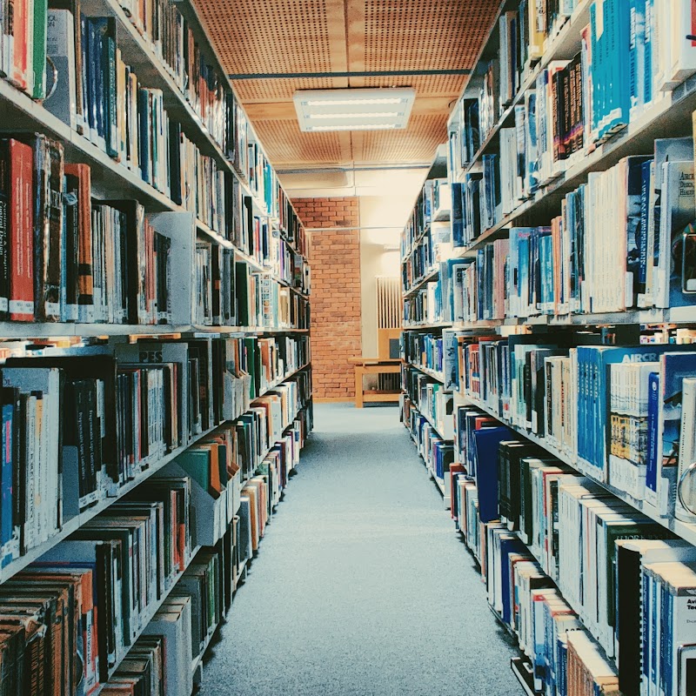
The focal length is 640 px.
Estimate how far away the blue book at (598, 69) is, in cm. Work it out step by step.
Edges: (597, 0), (597, 138)
Actual span ≈ 30.7 cm
Span in the image = 138 - 0 = 138 px
Depth = focal length * actual span / span in the image = 640 * 30.7 / 138 = 142.4 cm
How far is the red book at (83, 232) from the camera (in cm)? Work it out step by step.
Edges: (77, 163), (83, 322)
Actual span ≈ 32.8 cm
Span in the image = sqrt((83 - 77)^2 + (322 - 163)^2) = 159 px
Depth = focal length * actual span / span in the image = 640 * 32.8 / 159 = 132.0 cm
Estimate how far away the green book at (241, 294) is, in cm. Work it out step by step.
Edges: (241, 261), (242, 326)
Actual span ≈ 32.4 cm
Span in the image = sqrt((242 - 241)^2 + (326 - 261)^2) = 65 px
Depth = focal length * actual span / span in the image = 640 * 32.4 / 65 = 319.0 cm
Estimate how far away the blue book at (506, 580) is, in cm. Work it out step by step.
Edges: (510, 538), (509, 624)
Actual span ≈ 32.0 cm
Span in the image = sqrt((510 - 509)^2 + (624 - 538)^2) = 86 px
Depth = focal length * actual span / span in the image = 640 * 32.0 / 86 = 238.1 cm
